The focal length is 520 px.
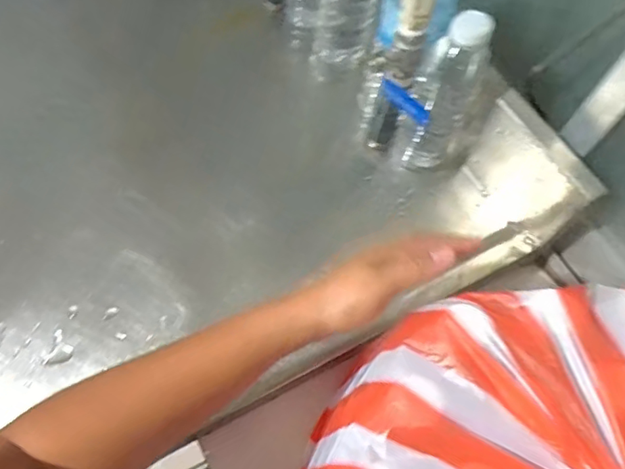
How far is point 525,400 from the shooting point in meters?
0.325

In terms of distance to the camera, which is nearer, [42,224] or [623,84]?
[623,84]

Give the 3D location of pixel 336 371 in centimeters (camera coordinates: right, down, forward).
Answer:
(2.1, 13.3, 49.8)

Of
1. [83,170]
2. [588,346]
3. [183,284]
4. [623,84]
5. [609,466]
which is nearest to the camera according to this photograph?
[609,466]

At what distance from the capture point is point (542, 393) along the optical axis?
328 mm

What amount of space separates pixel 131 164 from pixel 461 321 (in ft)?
1.419

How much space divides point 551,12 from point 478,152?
0.473 ft

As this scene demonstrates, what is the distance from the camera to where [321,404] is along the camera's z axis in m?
0.492

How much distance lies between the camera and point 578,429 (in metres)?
0.319

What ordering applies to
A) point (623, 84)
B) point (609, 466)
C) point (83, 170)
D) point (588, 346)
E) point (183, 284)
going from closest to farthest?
point (609, 466)
point (588, 346)
point (623, 84)
point (183, 284)
point (83, 170)

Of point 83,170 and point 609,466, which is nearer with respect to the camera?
point 609,466

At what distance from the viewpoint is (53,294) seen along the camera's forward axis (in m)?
0.498

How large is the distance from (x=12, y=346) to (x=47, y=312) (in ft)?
0.149

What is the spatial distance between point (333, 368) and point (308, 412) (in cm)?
4.9

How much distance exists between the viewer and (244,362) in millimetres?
349

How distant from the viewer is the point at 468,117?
0.582 m

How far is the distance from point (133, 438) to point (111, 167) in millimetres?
376

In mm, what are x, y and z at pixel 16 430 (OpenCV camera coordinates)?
(-187, 124, 302)

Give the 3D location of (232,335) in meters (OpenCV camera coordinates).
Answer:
(-0.055, 0.069, 0.346)

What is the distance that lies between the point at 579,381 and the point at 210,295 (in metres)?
0.352

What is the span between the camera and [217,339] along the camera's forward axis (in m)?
0.344

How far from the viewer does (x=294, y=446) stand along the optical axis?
0.484 meters
